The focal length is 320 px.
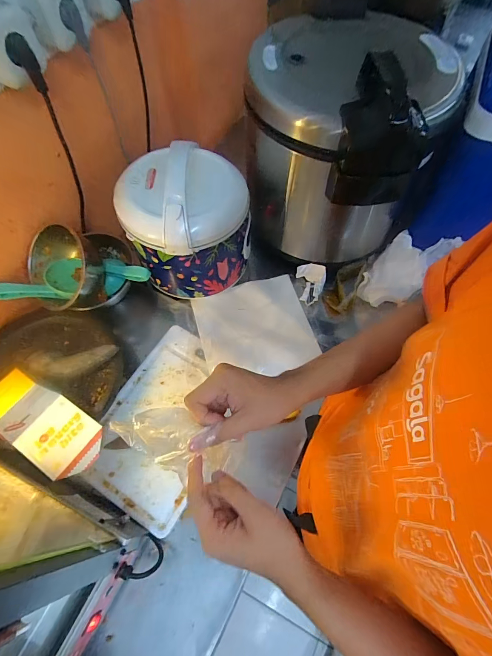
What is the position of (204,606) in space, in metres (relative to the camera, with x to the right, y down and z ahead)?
(-0.069, 0.468, 0.517)

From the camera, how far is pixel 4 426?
0.575m

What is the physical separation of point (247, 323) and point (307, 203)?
11.35 inches

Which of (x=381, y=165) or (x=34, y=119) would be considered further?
(x=34, y=119)

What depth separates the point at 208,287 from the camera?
74.0cm

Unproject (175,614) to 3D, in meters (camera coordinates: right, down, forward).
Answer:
(-0.115, 0.473, 0.510)

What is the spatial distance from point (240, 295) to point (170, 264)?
193 millimetres

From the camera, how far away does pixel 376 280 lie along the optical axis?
0.751 metres

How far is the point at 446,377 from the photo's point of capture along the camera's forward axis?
0.232m

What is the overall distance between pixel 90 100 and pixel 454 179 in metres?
0.746

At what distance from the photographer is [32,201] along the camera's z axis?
709mm

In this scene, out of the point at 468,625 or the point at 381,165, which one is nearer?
the point at 468,625

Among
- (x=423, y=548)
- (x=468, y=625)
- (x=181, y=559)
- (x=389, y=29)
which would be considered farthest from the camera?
(x=389, y=29)

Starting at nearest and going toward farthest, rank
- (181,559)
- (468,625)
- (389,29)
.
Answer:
(468,625)
(181,559)
(389,29)

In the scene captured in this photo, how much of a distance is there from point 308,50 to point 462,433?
0.710m

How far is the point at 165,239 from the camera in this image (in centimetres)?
60.4

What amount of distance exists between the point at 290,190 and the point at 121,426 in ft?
1.833

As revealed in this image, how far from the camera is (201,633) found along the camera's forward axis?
1.619 ft

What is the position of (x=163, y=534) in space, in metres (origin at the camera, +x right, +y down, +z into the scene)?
(-0.148, 0.371, 0.565)

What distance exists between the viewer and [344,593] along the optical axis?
10.94 inches

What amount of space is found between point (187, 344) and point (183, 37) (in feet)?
2.773

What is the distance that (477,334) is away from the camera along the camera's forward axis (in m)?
0.231
